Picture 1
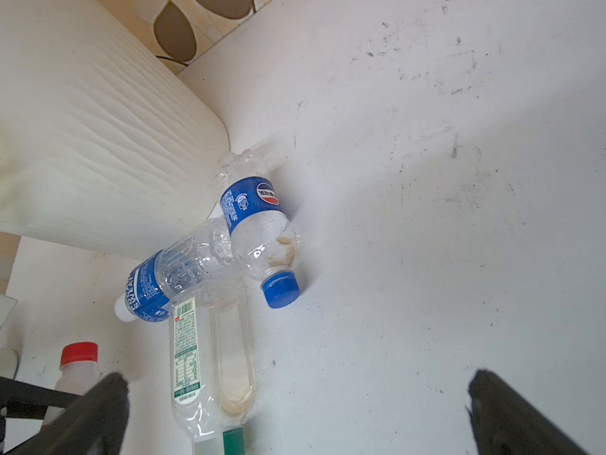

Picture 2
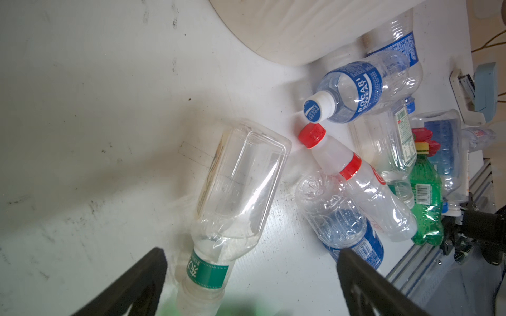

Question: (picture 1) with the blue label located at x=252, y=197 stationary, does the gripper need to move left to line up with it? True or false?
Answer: true

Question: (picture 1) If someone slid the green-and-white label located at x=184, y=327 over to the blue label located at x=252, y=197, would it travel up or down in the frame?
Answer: up

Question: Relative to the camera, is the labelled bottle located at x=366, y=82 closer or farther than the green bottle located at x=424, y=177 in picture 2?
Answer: closer

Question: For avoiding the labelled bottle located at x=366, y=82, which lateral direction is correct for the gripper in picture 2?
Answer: left

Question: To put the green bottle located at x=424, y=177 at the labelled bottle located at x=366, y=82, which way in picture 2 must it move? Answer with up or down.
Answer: up

